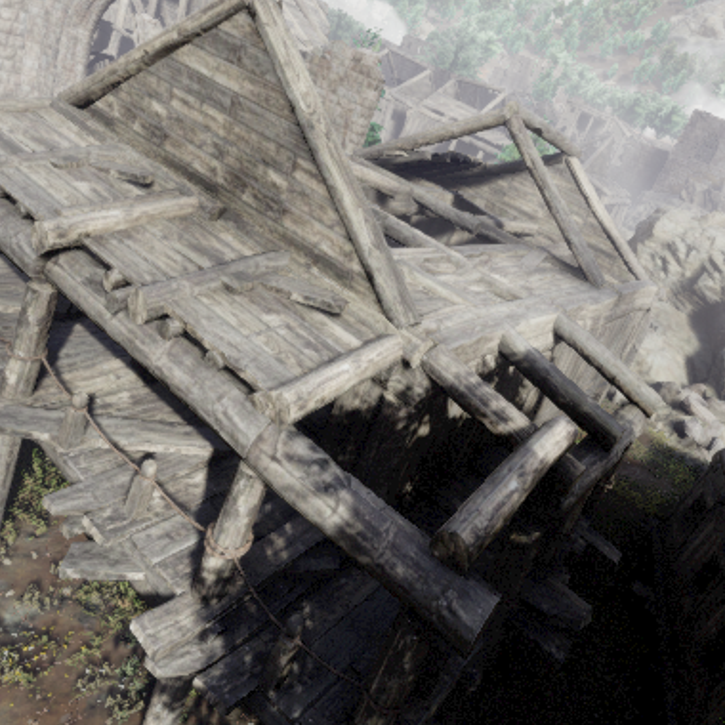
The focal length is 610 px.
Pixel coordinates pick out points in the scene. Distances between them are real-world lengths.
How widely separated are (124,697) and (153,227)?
649cm

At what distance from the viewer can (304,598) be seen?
7961 millimetres

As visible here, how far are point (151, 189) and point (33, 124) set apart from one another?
297cm

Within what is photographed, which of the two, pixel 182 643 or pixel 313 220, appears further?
pixel 313 220

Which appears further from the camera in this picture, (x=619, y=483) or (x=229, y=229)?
(x=619, y=483)

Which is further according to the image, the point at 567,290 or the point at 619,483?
the point at 619,483

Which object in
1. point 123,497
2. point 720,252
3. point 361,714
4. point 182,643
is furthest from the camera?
point 720,252

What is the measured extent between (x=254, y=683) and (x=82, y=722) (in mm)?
3130

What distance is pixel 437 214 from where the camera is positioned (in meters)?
17.5

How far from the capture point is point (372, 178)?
1578 cm

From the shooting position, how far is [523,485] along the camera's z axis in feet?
20.4

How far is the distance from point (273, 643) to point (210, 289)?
4.36 meters

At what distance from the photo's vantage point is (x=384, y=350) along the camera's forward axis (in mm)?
7647

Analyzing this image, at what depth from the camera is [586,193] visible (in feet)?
63.8

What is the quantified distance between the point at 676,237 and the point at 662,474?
13866 mm

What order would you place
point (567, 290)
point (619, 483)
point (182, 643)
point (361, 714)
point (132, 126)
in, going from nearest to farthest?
point (361, 714) < point (182, 643) < point (132, 126) < point (567, 290) < point (619, 483)

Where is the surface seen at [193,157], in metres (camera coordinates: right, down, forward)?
(-2.72, -3.35, 9.97)

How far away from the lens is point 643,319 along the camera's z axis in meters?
19.3

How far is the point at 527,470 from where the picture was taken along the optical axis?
633cm

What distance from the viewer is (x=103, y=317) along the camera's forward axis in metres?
7.78

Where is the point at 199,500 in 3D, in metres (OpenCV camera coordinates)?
(-2.21, 1.88, 8.58)

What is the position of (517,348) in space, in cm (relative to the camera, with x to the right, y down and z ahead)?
(246, -24, 948)

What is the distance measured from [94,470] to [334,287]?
4.05m
